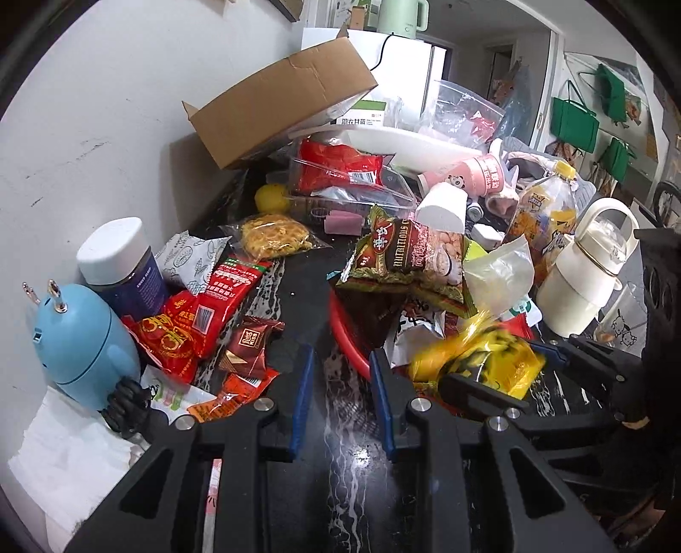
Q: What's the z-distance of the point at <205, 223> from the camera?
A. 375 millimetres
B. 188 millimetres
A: A
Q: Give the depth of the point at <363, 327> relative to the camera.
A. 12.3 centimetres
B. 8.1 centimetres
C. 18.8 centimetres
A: C
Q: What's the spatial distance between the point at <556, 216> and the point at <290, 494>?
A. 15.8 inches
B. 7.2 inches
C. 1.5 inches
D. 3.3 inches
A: A
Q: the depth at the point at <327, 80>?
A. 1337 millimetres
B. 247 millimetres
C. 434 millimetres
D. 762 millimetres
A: B
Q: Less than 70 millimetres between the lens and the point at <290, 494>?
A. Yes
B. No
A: B
